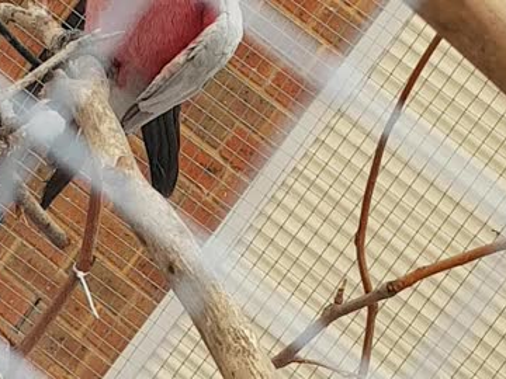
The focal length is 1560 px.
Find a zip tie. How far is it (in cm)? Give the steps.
Position in the image: (86, 289)
Opposite edges: (75, 264), (97, 317)
Size in the image = sqrt((97 - 75)**2 + (317 - 264)**2) = 57 px
Actual size ~ 6.1 cm
Distance from the camera = focal length * actual size / size in the image = 1560 * 6.1 / 57 = 166.9 cm
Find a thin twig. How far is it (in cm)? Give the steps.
Position in the image: (73, 275)
Opposite edges: (27, 354), (97, 176)
Size in the image = sqrt((97 - 27)**2 + (354 - 176)**2) = 191 px
Actual size ~ 20.5 cm
Distance from the camera = focal length * actual size / size in the image = 1560 * 20.5 / 191 = 167.4 cm
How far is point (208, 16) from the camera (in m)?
1.777
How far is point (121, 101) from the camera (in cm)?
184.4
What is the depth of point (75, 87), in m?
1.645
